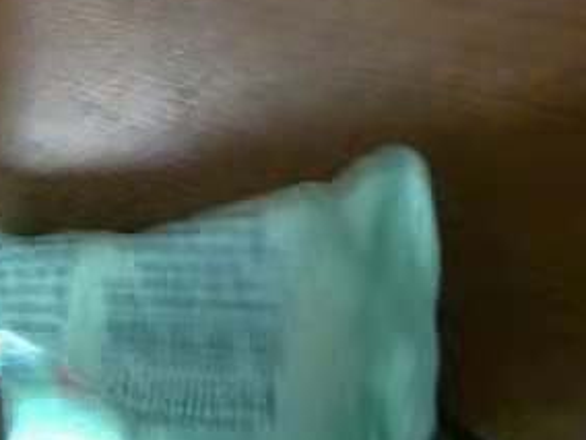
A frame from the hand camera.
Quick one: depth of the spot at pixel [525, 308] in cm? Just the number.
8.4
How far is it from the packet near [201, 343] over to the spot at pixel [343, 147] in cm? Just the number.
3.1
depth from camera for the spot at pixel [343, 147]
I need it in cm. Just the number.
8.8
Tell me the distance from the viewpoint to the packet near [201, 343]. I need it in cm. Just the number.
8.6
What's the 3D distance the spot at pixel [242, 155] to the spot at pixel [397, 315] in cm? Just the number.
3.1
